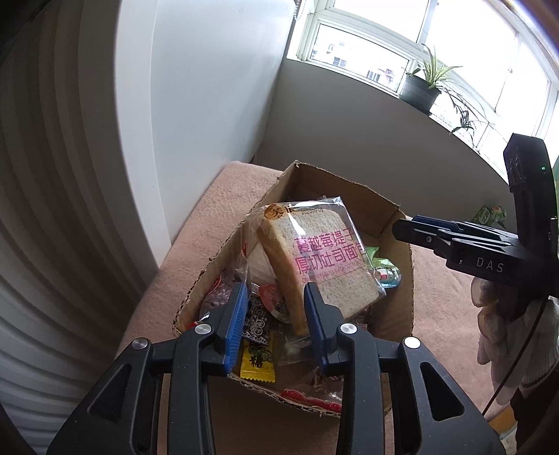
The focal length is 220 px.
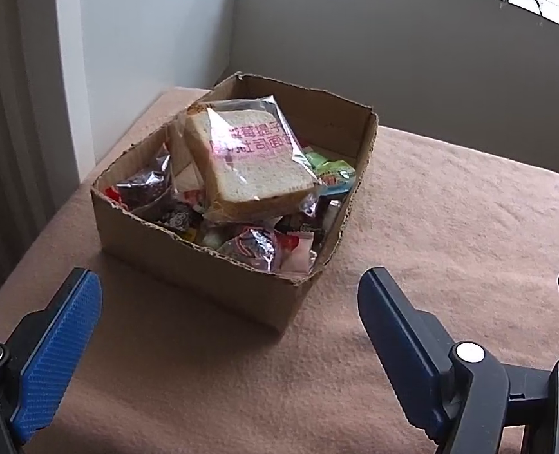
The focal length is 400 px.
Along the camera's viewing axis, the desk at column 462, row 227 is 37.7 cm out.
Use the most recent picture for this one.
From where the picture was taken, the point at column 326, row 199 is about 31.6 cm away.
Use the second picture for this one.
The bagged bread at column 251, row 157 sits 29.4 cm from the camera.
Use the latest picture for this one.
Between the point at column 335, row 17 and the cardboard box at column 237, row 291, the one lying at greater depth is the point at column 335, row 17.
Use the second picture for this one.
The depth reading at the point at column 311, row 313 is 27.6 cm.
